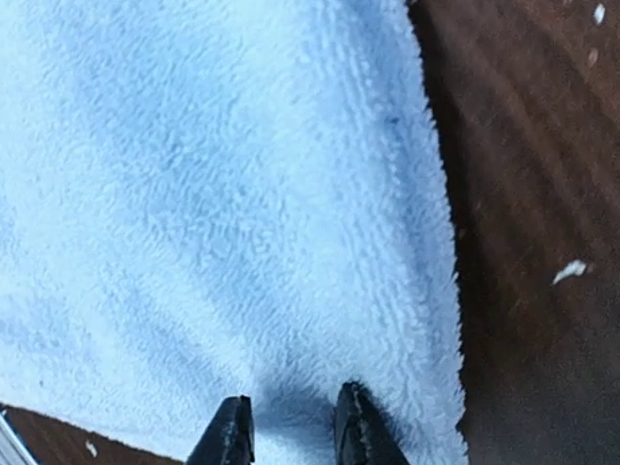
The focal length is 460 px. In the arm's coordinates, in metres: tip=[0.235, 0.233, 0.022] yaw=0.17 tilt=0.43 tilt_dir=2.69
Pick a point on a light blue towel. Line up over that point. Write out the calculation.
Light blue towel: at (175, 171)
Where the gripper would land: (296, 416)
Gap right in the picture ≈ -0.026 m
Gap up in the picture ≈ 0.054 m
Picture right, in the arm's axes = (cos(yaw), sin(yaw)) = (cos(0.17), sin(0.17)) = (0.986, 0.169)
Picture up, in the arm's axes = (-sin(yaw), cos(yaw)) = (-0.169, 0.986)
Move = gap right × picture right + gap up × picture up = -0.026 × (0.986, 0.169) + 0.054 × (-0.169, 0.986) = (-0.035, 0.049) m
Goal = tip + move = (0.235, 0.233) + (-0.035, 0.049) = (0.200, 0.282) m
Distance to move = √((-0.035)² + 0.049²) = 0.060 m
Lined up before the move (within 0.02 m)? 0.060 ≥ 0.02, so no
